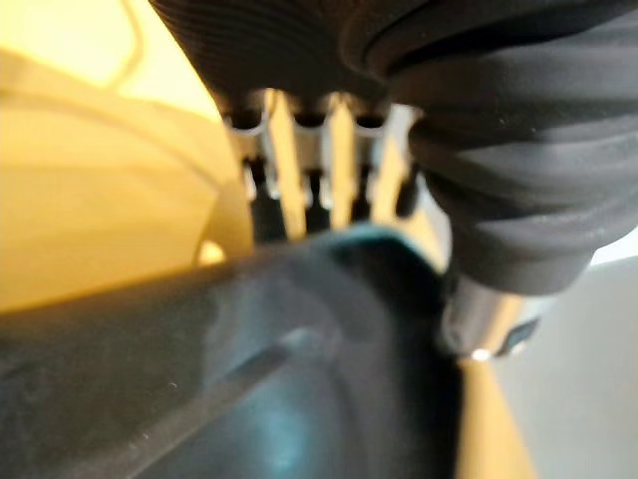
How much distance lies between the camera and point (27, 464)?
65mm

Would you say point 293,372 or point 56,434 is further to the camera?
point 293,372

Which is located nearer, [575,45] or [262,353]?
[575,45]

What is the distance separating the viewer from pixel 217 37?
0.188 ft

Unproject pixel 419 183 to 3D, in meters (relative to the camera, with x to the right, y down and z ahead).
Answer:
(0.033, -0.024, 0.109)

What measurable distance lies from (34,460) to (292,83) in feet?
0.337

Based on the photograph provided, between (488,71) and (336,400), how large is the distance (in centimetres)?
9.4

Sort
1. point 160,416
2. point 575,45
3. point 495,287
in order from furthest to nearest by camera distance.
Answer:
point 160,416
point 495,287
point 575,45

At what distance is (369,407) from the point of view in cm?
9.9

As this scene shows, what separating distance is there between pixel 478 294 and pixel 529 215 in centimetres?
2.1

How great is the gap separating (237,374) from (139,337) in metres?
0.030

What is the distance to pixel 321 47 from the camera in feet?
0.192

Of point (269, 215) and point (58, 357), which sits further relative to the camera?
point (269, 215)

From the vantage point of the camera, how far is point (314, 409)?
94mm

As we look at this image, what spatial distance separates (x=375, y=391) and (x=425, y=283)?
1.69 inches

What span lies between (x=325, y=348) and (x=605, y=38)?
0.313ft

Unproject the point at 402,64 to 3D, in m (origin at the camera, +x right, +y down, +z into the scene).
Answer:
(0.011, -0.028, 0.046)

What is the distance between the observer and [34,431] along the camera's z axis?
0.068 m

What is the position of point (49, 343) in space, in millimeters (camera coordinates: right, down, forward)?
(-72, 24, 77)

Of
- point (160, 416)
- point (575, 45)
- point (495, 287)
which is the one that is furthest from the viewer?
point (160, 416)

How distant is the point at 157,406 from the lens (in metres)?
0.080

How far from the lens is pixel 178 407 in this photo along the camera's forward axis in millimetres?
82

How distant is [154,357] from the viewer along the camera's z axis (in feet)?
0.276
